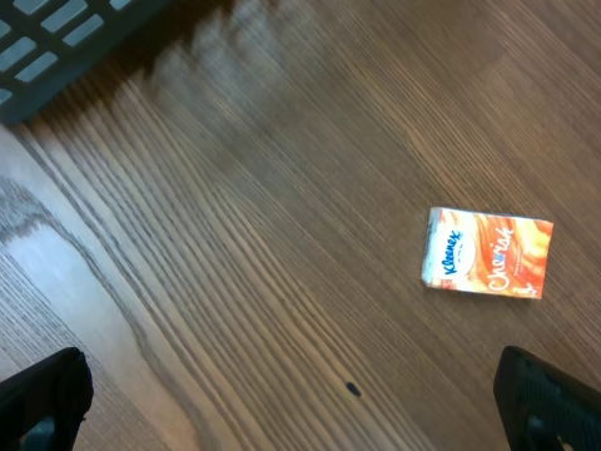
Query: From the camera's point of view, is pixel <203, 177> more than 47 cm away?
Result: No
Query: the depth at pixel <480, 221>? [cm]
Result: The depth is 25.8 cm.
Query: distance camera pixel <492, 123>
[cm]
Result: Maybe 28.9 cm.
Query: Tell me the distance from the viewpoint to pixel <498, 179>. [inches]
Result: Close to 11.3 in.
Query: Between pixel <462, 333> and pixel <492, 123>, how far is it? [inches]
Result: It's about 5.9 in.
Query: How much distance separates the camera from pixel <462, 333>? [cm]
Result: Roughly 28.7 cm from the viewpoint.
